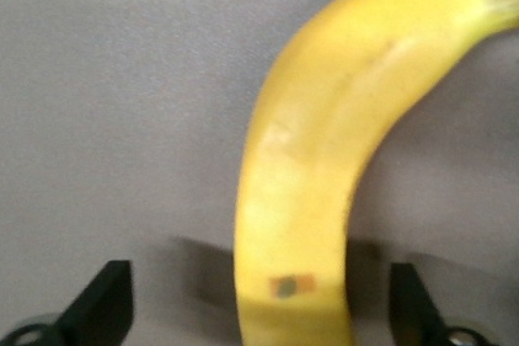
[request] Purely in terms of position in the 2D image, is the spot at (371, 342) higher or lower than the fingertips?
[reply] The spot at (371, 342) is lower in the 2D image.
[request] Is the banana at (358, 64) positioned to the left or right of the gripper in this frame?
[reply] Right, I think.
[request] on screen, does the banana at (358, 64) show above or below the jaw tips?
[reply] The banana at (358, 64) appears above the jaw tips in the image.
